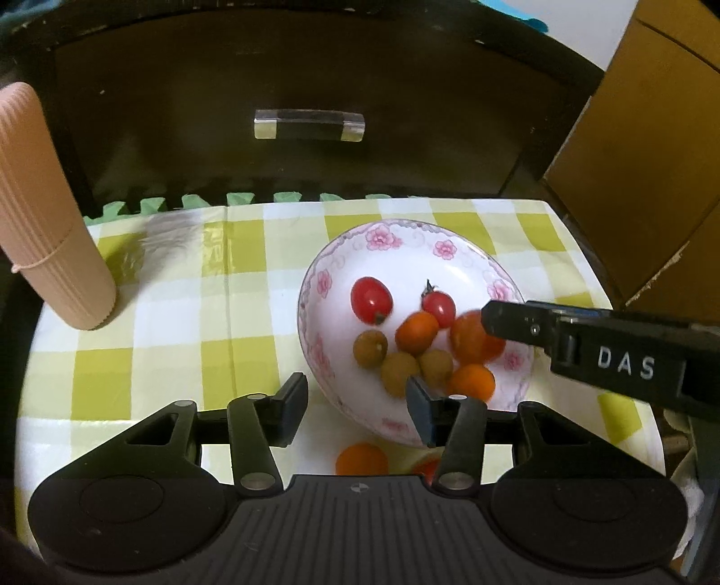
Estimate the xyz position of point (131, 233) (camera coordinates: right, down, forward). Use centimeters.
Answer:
(-21.0, -6.5, 25.3)

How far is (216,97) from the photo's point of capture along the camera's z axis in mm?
213

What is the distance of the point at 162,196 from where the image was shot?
0.278 metres

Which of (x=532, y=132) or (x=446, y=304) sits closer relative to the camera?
(x=446, y=304)

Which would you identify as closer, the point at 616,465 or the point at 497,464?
the point at 616,465

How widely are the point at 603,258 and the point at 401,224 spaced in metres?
0.689

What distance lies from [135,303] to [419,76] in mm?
294

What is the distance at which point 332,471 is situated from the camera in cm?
19.9

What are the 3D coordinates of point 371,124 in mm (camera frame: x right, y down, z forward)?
(11, -156, 264)

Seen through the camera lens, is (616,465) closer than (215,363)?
Yes

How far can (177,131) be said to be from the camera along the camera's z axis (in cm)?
22.8

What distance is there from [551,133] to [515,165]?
5.8 centimetres

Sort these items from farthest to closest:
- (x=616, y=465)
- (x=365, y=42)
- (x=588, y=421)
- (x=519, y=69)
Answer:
(x=588, y=421) → (x=519, y=69) → (x=365, y=42) → (x=616, y=465)

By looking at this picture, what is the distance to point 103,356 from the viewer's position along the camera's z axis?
0.646 ft

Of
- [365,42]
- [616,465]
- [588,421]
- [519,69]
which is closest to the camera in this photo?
[616,465]

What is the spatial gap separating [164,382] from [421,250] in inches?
9.06

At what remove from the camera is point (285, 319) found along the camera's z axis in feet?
0.814

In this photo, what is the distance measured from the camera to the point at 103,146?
0.211 m

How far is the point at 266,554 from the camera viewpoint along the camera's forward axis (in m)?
0.040

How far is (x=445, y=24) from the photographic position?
184mm

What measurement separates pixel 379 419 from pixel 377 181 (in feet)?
0.747

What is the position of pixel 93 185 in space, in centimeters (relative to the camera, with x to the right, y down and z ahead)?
(-26.3, -11.8, 24.0)

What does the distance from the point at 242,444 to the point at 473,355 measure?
0.604 ft
